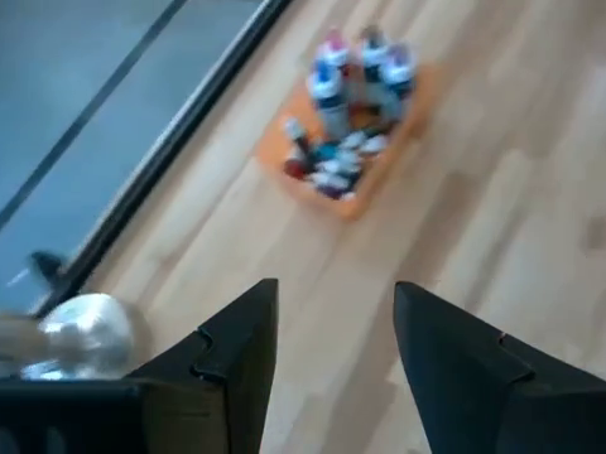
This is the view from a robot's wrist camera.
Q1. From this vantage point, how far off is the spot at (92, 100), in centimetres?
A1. 186.9 cm.

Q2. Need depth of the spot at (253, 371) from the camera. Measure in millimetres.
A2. 72 mm.

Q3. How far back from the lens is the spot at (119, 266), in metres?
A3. 0.497 m.

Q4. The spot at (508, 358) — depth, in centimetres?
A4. 6.6 cm.

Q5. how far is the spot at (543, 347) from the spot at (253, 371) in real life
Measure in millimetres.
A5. 389 mm.

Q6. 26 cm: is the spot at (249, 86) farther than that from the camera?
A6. Yes.

